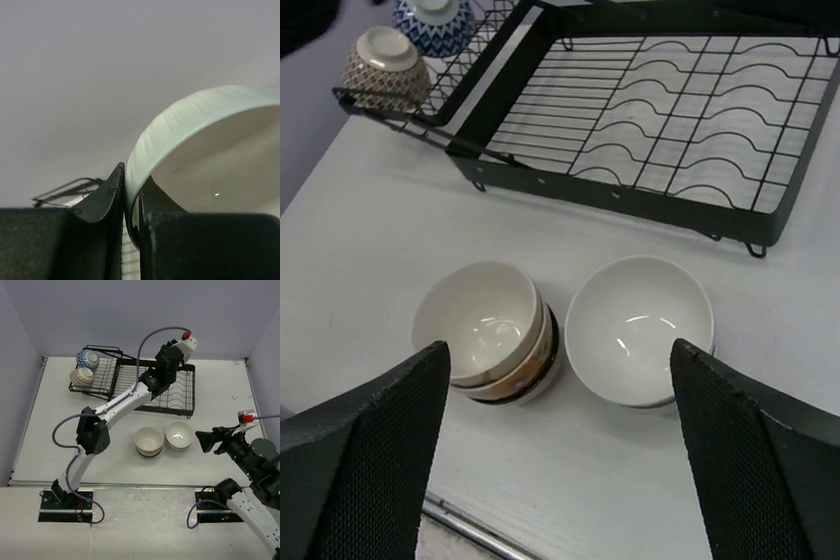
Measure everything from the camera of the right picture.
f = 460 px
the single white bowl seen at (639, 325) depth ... 391 millimeters
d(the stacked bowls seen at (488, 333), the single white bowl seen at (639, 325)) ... 140 millimeters
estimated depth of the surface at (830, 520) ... 61 millimeters
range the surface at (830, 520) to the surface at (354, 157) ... 855 millimeters
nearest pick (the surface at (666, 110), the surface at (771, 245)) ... the surface at (771, 245)
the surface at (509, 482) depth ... 417 millimeters
